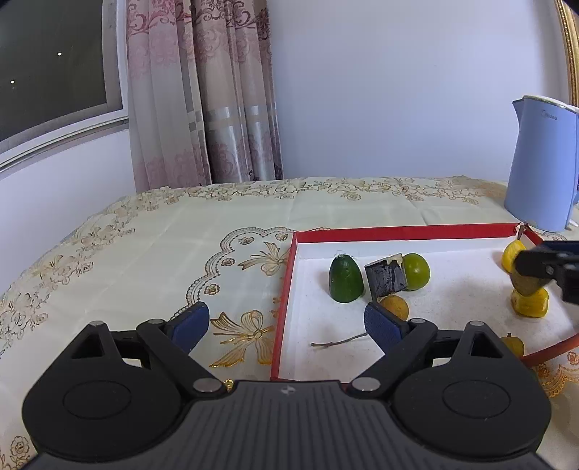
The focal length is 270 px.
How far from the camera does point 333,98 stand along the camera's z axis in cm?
107.3

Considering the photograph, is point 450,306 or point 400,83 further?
point 400,83

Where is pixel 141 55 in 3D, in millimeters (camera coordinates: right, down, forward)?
(-459, -581, 610)

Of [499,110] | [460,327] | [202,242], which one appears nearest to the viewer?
[460,327]

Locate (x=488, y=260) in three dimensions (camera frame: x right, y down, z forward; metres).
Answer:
(0.246, 0.025, 0.264)

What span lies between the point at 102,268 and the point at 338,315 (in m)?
0.335

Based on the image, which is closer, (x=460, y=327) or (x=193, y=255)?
(x=460, y=327)

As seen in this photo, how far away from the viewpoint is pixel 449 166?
99.1cm

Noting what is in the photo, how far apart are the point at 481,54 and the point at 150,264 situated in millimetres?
1289

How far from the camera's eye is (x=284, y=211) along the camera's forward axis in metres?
0.441

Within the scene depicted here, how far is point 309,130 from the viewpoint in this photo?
119.3cm

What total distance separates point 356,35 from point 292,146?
62.9 cm

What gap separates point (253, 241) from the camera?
367mm

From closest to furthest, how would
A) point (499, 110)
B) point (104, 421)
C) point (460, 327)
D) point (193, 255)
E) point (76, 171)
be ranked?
1. point (104, 421)
2. point (460, 327)
3. point (193, 255)
4. point (76, 171)
5. point (499, 110)

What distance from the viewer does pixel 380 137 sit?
1065 mm

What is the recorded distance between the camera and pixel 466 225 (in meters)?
0.283

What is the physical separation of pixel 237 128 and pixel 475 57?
1.013 meters

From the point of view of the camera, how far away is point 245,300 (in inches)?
10.35

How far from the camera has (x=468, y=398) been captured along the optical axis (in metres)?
0.047

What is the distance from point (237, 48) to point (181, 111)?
1.223 ft

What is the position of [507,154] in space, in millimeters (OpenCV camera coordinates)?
(959, -377, 846)

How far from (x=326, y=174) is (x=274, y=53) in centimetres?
65.6

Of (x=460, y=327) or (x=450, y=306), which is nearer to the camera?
(x=460, y=327)
